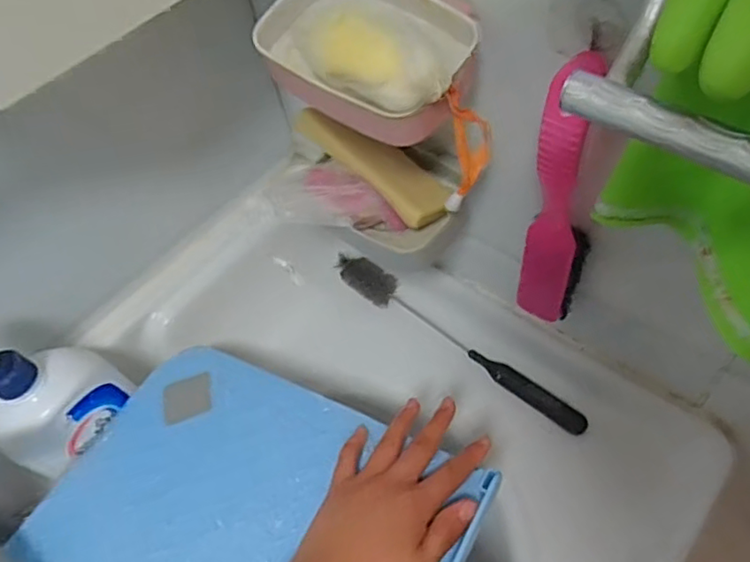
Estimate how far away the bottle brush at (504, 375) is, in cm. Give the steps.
Edge pixels: (337, 258), (585, 431)
Real span parallel to the image plane ≈ 29.5 cm
Span in pixels = √((585 - 337)² + (431 - 258)²) = 302 px
Focal length ≈ 630 px
Depth = focal length · real span / span in pixels = 630 · 29.5 / 302 = 61.5 cm
